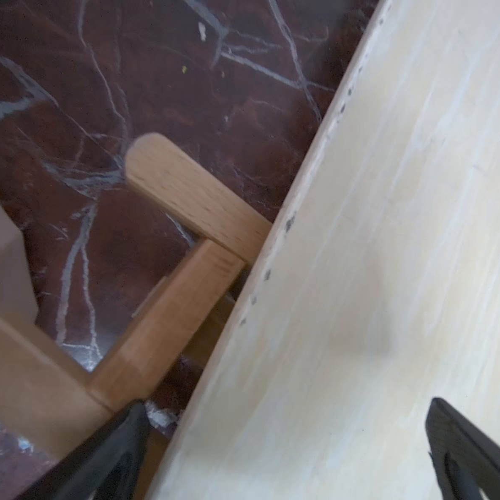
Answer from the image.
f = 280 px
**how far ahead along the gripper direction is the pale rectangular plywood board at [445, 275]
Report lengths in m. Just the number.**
0.052

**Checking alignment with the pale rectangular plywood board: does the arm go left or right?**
right

